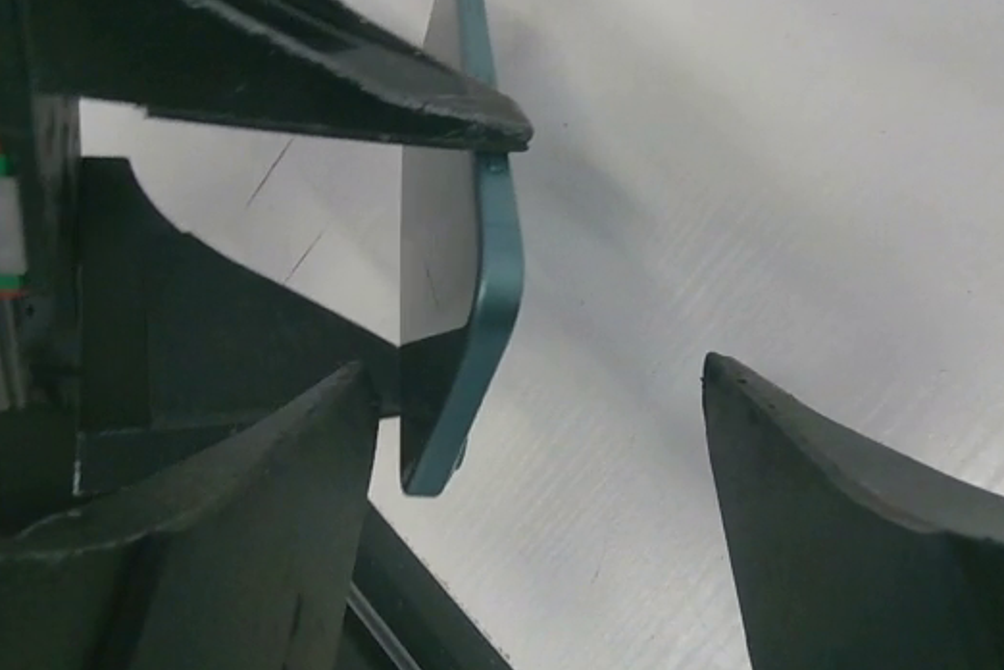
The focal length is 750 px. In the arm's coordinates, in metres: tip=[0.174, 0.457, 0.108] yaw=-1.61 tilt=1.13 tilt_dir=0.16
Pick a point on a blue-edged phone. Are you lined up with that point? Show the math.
Blue-edged phone: at (460, 257)
Where the gripper would land if lowered vertically: (539, 376)
Error right in the picture ≈ -0.007 m
Error up in the picture ≈ 0.021 m
Picture right, in the arm's axes = (cos(yaw), sin(yaw)) = (cos(-1.61), sin(-1.61)) = (-0.039, -0.999)
Picture up, in the arm's axes = (-sin(yaw), cos(yaw)) = (0.999, -0.039)
Move = error right × picture right + error up × picture up = -0.007 × (-0.039, -0.999) + 0.021 × (0.999, -0.039) = (0.021, 0.006) m
Target = tip + move = (0.174, 0.457) + (0.021, 0.006) = (0.195, 0.463) m
Length of the move = √(0.021² + 0.006²) = 0.022 m
Lined up (within 0.02 m)? 0.022 ≥ 0.02, so no
